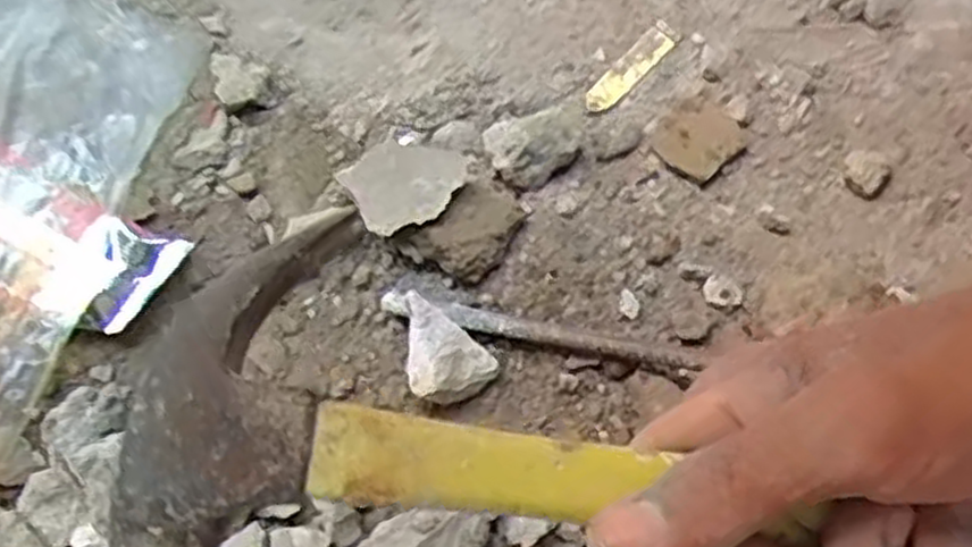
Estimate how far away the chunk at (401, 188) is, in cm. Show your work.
Edge pixels: (364, 223), (467, 159)
True size ≈ 5.3 cm
Size in pixels = √((467 − 364)² + (223 − 159)²) = 121 px
Focal length ≈ 900 px
Depth = focal length × true size ÷ size in pixels = 900 × 5.3 ÷ 121 = 39.4 cm
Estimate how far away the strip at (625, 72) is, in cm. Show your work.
Edge pixels: (587, 111), (671, 28)
True size ≈ 5.7 cm
Size in pixels = √((671 − 587)² + (111 − 28)²) = 118 px
Depth = focal length × true size ÷ size in pixels = 900 × 5.7 ÷ 118 = 43.5 cm
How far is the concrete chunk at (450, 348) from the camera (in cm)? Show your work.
Edge pixels: (405, 295), (497, 375)
True size ≈ 5.0 cm
Size in pixels = √((497 − 405)² + (375 − 295)²) = 122 px
Depth = focal length × true size ÷ size in pixels = 900 × 5.0 ÷ 122 = 36.9 cm
